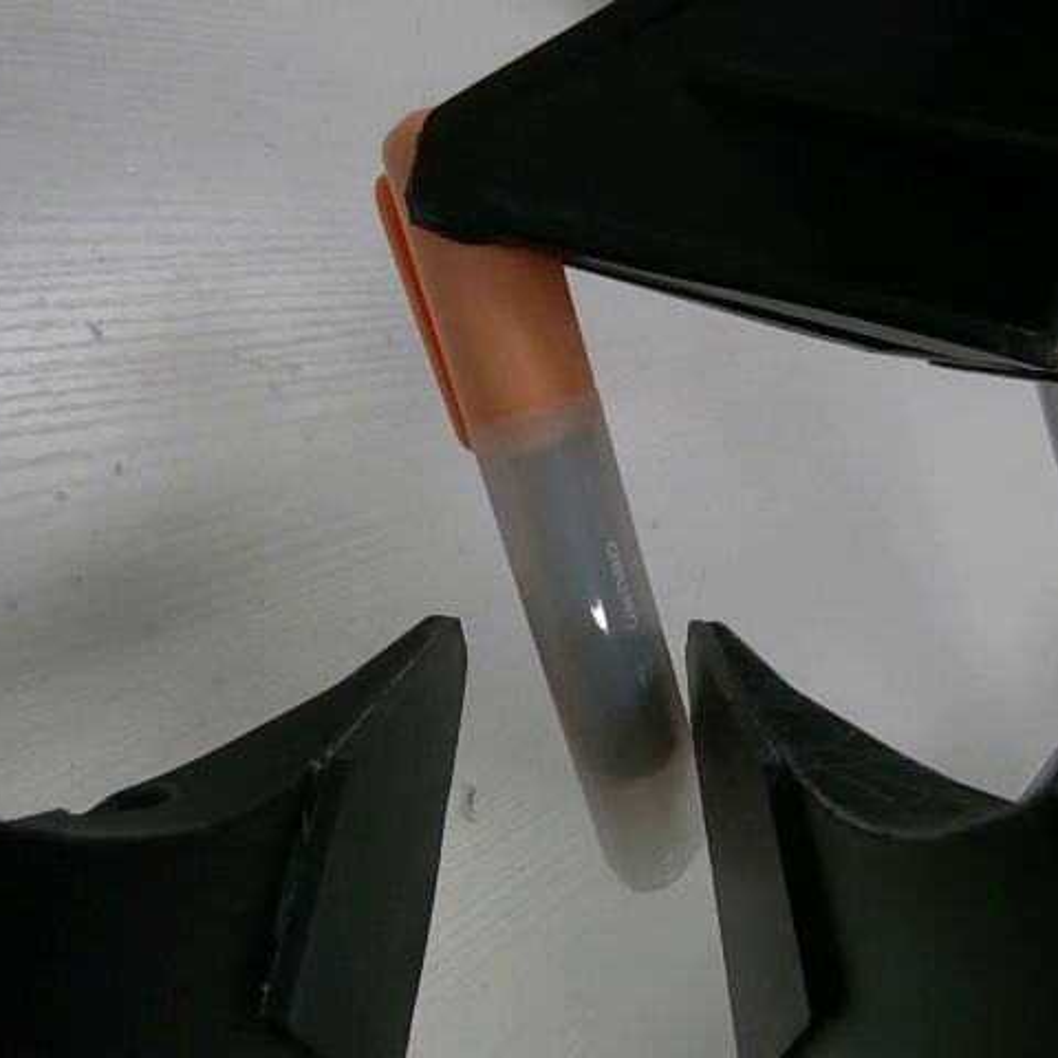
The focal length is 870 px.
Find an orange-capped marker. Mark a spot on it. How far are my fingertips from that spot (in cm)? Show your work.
Where the fingertips would meet: pixel (571, 635), depth ≈ 14.9 cm
Orange-capped marker: pixel (494, 309), depth ≈ 11.6 cm
Forward = object depth − fingertip depth = 11.6 − 14.9 = -3.3 cm
Right of the fingertips ≈ -0.9 cm
Down from the fingertips ≈ -4.7 cm
Straight-line distance = √(forward² + right² + down²) = √((-3.3)² + (-0.9)² + (-4.7)²) = 5.8 cm
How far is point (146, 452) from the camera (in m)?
0.21
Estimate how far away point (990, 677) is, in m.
0.51
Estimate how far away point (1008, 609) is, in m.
0.54
